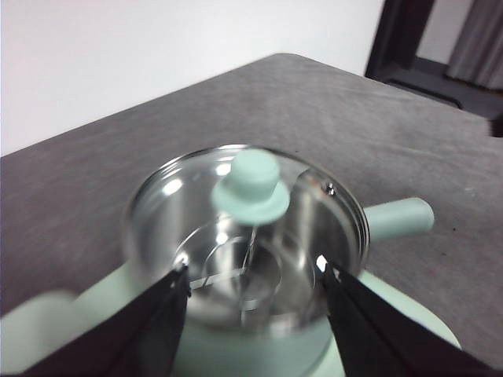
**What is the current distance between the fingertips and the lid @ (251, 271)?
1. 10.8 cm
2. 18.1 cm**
1

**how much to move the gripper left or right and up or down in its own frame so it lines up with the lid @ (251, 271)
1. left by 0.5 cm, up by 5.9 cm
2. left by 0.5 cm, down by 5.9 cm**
2

